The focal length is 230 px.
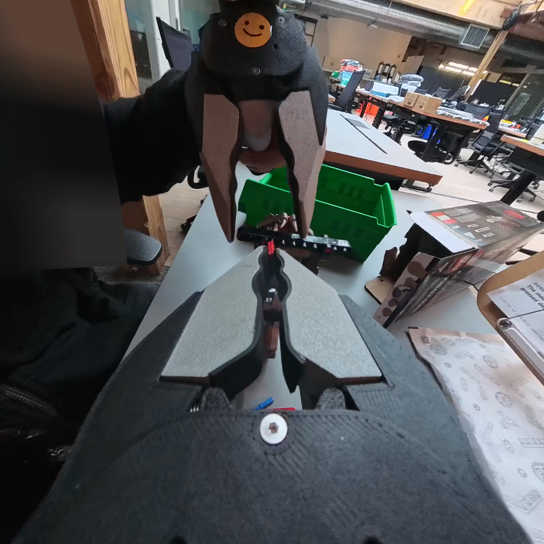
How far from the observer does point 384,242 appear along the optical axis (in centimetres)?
54.4

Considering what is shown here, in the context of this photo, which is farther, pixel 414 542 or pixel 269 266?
pixel 269 266

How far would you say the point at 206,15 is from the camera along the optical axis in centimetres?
471.4

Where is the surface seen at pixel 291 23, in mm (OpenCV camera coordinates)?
(14, -172, 158)

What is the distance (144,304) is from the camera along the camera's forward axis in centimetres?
44.6

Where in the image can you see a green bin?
(338, 206)

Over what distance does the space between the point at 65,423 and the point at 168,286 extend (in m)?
0.181

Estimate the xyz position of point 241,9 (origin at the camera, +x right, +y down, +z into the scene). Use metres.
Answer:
(-0.021, -0.181, 0.157)

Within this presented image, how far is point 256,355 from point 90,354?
28.2 centimetres

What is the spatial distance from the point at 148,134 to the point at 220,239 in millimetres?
200

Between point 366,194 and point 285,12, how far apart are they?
46.2cm

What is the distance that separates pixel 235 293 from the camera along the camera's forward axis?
96 mm

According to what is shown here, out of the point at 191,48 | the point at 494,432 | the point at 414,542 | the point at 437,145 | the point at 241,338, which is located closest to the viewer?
the point at 414,542

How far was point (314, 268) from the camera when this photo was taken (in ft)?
0.596

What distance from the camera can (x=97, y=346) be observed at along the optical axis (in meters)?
0.272

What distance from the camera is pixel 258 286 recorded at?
0.103 m

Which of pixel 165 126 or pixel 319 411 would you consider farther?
pixel 165 126

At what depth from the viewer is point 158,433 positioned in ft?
0.160
